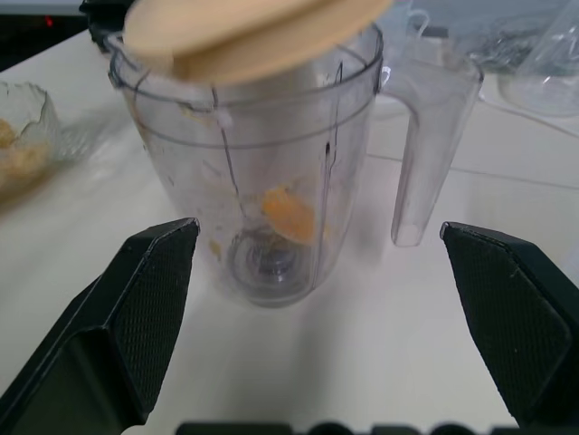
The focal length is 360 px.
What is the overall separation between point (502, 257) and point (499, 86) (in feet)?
1.526

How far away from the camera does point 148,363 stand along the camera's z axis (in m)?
0.068

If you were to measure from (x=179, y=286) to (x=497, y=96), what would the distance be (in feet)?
1.573

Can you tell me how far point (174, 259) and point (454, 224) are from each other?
7.5 centimetres

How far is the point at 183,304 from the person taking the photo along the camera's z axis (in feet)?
0.300

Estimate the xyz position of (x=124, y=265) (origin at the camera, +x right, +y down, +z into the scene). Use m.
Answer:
(-0.031, 0.009, 0.069)

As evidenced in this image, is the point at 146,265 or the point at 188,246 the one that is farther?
the point at 188,246

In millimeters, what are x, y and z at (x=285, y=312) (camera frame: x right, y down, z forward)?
(0, 67, 255)

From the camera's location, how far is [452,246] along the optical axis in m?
0.097

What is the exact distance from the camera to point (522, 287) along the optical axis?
6.8cm

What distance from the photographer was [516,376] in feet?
0.225

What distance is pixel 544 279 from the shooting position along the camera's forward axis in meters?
0.065

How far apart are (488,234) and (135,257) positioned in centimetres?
8.0

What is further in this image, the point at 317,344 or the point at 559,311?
the point at 317,344

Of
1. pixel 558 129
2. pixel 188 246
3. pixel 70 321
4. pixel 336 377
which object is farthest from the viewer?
pixel 558 129

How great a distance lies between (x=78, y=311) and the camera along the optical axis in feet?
0.196

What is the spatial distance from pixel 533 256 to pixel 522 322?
0.53 inches

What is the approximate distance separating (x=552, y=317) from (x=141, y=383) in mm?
73

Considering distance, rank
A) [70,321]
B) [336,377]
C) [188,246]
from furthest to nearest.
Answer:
[336,377], [188,246], [70,321]

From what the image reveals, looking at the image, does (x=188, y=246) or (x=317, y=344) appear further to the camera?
(x=317, y=344)

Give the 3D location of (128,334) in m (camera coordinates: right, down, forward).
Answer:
(-0.027, 0.020, 0.062)

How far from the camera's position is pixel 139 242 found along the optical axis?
0.076m

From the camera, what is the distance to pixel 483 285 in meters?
0.081
